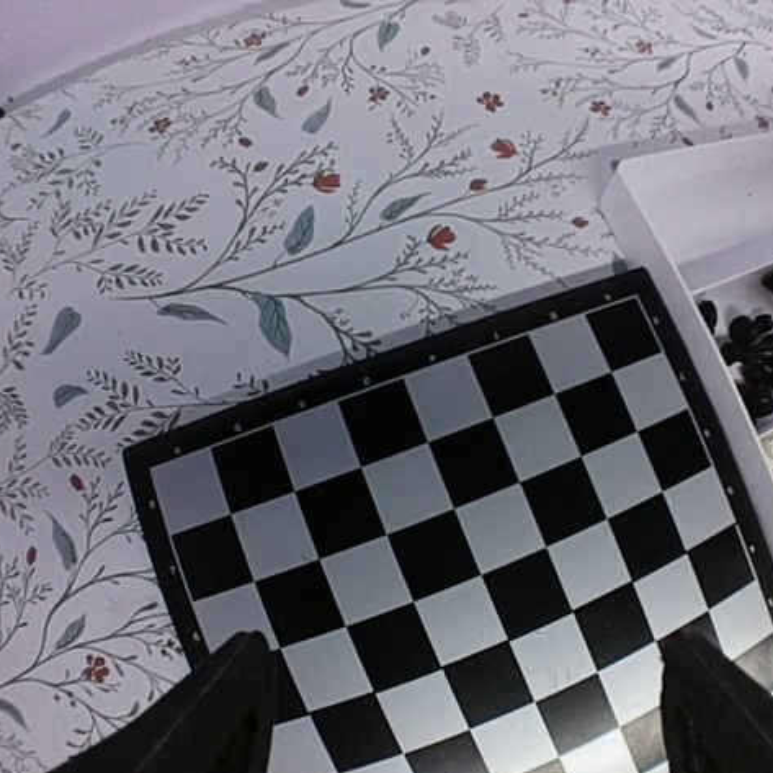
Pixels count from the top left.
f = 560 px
Q1. Is the board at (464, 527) at a distance of less than 11 centimetres from the tips of the gripper fingers? Answer yes or no.
A1. no

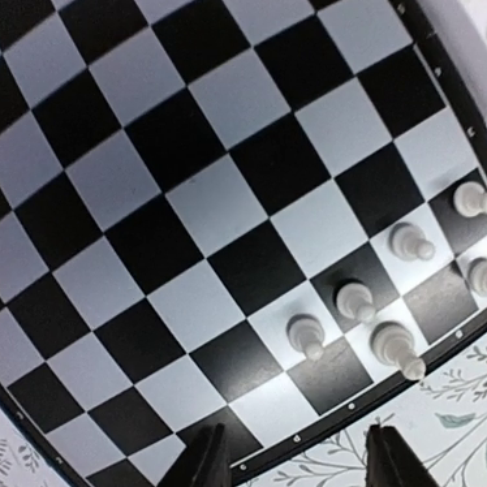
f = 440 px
Q2. Is the white chessmen at (392, 343) at a distance of less than 24 centimetres from the tips of the gripper fingers? Answer yes or no.
A2. yes

